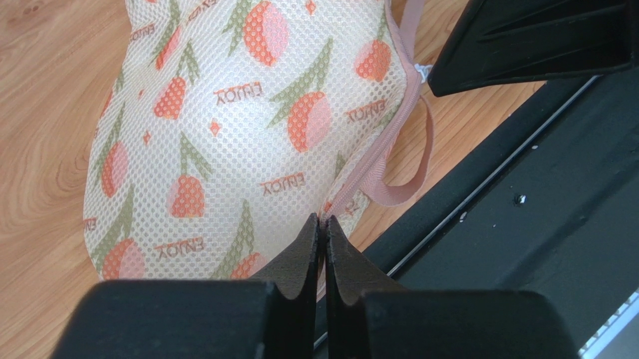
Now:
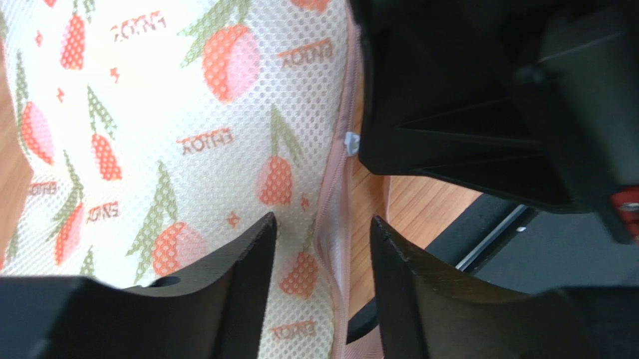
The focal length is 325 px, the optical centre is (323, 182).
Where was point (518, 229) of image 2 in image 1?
[533, 147]
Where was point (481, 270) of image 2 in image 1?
[505, 179]
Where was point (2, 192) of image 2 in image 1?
[87, 89]
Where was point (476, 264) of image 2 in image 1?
[501, 174]
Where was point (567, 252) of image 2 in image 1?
[568, 166]
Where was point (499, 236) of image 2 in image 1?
[518, 153]
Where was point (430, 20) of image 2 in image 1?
out of view
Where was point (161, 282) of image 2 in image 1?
on the gripper
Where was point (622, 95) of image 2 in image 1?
out of view
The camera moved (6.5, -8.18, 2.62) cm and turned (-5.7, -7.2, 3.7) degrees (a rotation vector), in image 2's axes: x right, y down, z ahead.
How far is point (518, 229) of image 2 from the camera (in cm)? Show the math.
In image 1: (533, 147)
Lens distortion: small
With the camera's turn undone = (533, 147) rotated by (5.7, 7.2, -3.7) degrees = (597, 92)
Disparity in y = 92 - 229 = -137 px
Pixels from centre = 92 - 182 = -90 px
Depth = (focal length · move down - pixels from centre · move ahead) / disparity = (325 · (-8.18) - (-90) · 2.62) / (-137) = (-2658.5 - (-235.8)) / (-137) = -2422.7 / (-137) = 17.7 cm
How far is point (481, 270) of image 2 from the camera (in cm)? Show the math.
In image 1: (505, 179)
Lens distortion: small
With the camera's turn undone = (505, 179) rotated by (5.7, 7.2, -3.7) degrees = (563, 131)
Disparity in y = 131 - 270 = -139 px
Pixels from centre = 131 - 182 = -51 px
Depth = (focal length · move down - pixels from centre · move ahead) / disparity = (325 · (-8.18) - (-51) · 2.62) / (-139) = (-2658.5 - (-133.62)) / (-139) = -2524.88 / (-139) = 18.2 cm
